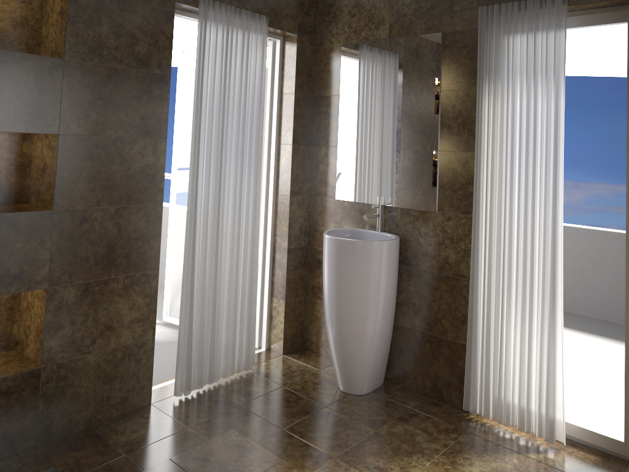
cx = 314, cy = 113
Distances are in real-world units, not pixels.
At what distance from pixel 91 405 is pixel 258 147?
1622 mm

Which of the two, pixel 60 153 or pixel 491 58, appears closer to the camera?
pixel 60 153

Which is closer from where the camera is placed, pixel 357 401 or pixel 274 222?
pixel 357 401

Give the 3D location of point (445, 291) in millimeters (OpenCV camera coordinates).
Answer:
(758, 1027, 3067)

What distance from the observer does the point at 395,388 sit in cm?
318

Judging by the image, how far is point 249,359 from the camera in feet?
10.8

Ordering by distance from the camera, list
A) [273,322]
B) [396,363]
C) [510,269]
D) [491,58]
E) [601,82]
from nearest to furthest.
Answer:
[510,269] → [491,58] → [396,363] → [273,322] → [601,82]

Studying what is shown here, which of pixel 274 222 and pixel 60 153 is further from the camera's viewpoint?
pixel 274 222

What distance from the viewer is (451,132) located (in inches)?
123

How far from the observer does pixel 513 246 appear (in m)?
2.82

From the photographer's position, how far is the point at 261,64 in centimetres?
341

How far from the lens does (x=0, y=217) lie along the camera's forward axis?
232 cm

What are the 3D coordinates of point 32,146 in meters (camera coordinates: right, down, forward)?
(-1.43, 0.17, 2.69)

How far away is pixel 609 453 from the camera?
2570mm

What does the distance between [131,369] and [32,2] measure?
6.43 feet

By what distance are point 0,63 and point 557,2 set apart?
2681 mm

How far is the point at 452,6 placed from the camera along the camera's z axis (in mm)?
3174

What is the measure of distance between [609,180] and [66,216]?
1701 centimetres

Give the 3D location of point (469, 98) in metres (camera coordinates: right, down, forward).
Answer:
(0.89, -0.09, 3.06)

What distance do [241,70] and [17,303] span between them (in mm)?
1716

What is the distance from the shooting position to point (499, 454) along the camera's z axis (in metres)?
2.52

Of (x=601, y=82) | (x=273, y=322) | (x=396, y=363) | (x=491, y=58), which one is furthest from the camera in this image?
(x=601, y=82)

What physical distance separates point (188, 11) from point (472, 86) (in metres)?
1.73
